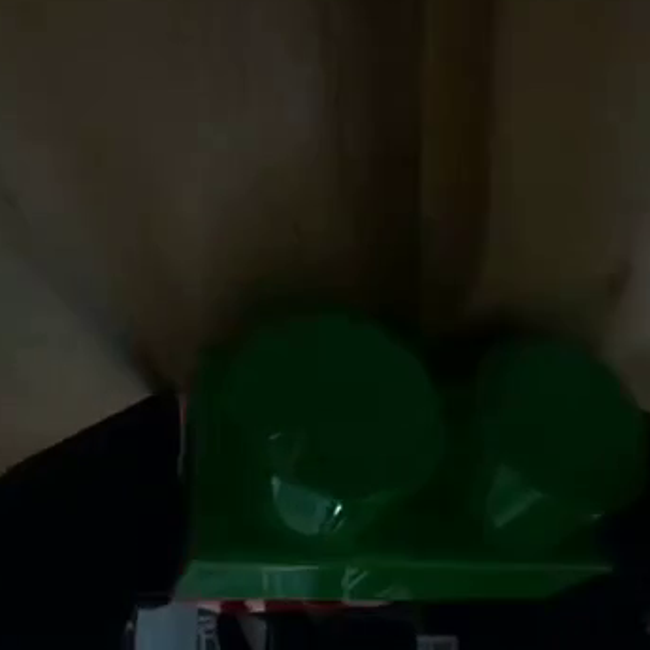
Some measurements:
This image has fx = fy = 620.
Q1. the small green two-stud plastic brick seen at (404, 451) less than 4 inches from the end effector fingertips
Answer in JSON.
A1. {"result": true}

